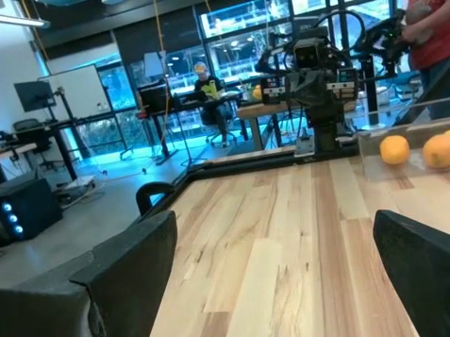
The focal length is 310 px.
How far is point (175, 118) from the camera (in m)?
4.522
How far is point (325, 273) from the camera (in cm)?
36.9
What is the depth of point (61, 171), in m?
4.455
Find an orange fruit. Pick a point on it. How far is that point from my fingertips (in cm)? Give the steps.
Where the fingertips would meet: at (275, 226), depth ≈ 11.0 cm
Orange fruit: at (393, 144), depth ≈ 54.9 cm
Ahead = object depth - fingertip depth = 54.9 - 11.0 = 43.9 cm
Right of the fingertips ≈ 25.4 cm
Down from the fingertips ≈ -7.0 cm
Distance = sqrt(ahead^2 + right^2 + down^2) = sqrt(43.9^2 + 25.4^2 + (-7.0)^2) = 51.2 cm
